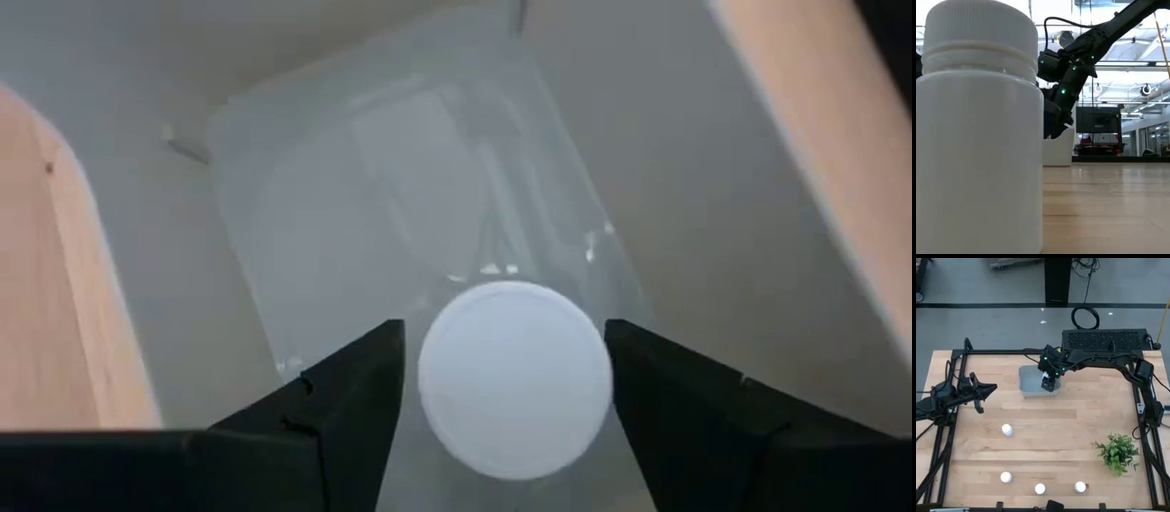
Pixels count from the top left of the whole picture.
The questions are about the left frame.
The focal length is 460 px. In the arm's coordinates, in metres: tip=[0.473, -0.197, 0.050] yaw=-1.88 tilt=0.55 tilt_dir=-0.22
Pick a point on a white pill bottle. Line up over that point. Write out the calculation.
White pill bottle: pixel (516, 377)
Where the gripper would land: (502, 335)
Offset right in the image ≈ 0.001 m
Offset up in the image ≈ -0.008 m
Image right, in the arm's axes = (cos(yaw), sin(yaw)) = (cos(-1.88), sin(-1.88)) = (-0.304, -0.953)
Image up, in the arm's axes = (-sin(yaw), cos(yaw)) = (0.953, -0.304)
Move = offset right * image right + offset up * image up = 0.001 * (-0.304, -0.953) + (-0.008) * (0.953, -0.304) = (-0.008, 0.001) m
Goal = tip + move = (0.473, -0.197) + (-0.008, 0.001) = (0.465, -0.196) m
Length of the move = sqrt((-0.008)^2 + 0.001^2) = 0.008 m
Lined up before the move (within 0.02 m)? 0.008 < 0.02, so yes
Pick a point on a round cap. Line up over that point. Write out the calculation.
Round cap: pixel (427, 384)
Where the gripper would land: (502, 335)
Offset right in the image ≈ -0.016 m
Offset up in the image ≈ -0.009 m
Image right, in the arm's axes = (cos(yaw), sin(yaw)) = (cos(-1.88), sin(-1.88)) = (-0.304, -0.953)
Image up, in the arm's axes = (-sin(yaw), cos(yaw)) = (0.953, -0.304)
Move = offset right * image right + offset up * image up = -0.016 * (-0.304, -0.953) + (-0.009) * (0.953, -0.304) = (-0.004, 0.018) m
Goal = tip + move = (0.473, -0.197) + (-0.004, 0.018) = (0.469, -0.179) m
Length of the move = sqrt((-0.004)^2 + 0.018^2) = 0.018 m
Lined up before the move (within 0.02 m)? 0.018 < 0.02, so yes
